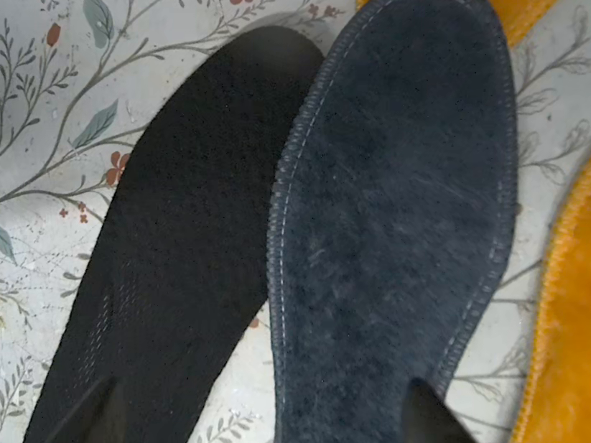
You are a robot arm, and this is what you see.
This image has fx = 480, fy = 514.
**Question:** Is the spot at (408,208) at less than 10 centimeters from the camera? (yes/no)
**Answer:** no

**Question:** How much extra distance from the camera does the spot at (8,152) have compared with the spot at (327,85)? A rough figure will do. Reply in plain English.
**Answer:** Estimated 5 centimeters.

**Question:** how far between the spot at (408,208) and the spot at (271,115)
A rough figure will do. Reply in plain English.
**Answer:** Around 6 centimeters, point to point.

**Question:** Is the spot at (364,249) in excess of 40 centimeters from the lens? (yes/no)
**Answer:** no

